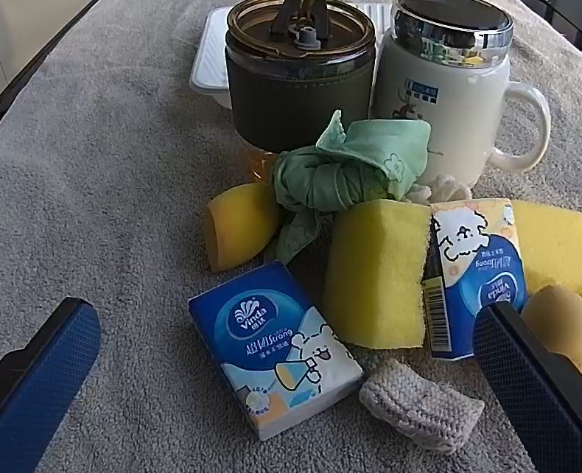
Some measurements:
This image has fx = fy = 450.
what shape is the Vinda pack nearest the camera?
It's a rectangular block.
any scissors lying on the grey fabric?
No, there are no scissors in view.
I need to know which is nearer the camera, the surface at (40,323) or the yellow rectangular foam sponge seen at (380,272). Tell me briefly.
The yellow rectangular foam sponge seen at (380,272), I think.
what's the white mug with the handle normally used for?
holding drinks
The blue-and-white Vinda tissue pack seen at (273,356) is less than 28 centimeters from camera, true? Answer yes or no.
yes
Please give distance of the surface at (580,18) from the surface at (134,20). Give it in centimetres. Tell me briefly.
Around 84.9 centimeters.
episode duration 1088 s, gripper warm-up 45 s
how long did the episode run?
1088 s
